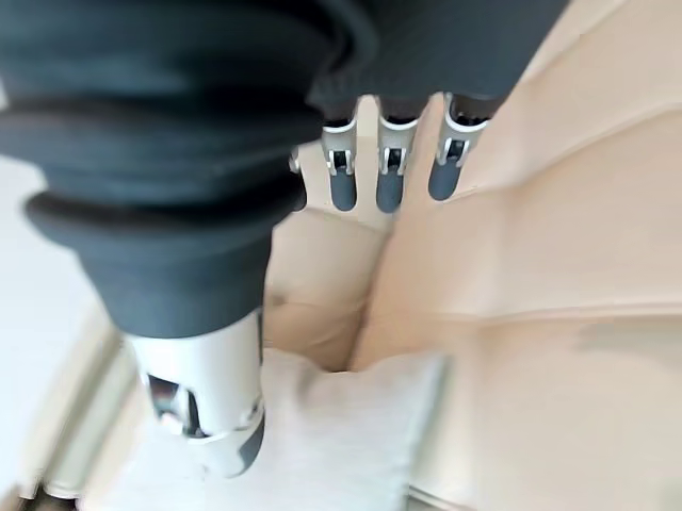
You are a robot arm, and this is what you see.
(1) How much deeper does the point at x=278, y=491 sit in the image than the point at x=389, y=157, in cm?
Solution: 17.6
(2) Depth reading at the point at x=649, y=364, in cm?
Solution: 24.5
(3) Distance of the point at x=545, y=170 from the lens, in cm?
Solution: 40.2
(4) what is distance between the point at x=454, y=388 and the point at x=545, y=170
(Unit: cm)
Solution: 27.9
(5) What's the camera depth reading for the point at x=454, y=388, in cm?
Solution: 37.8
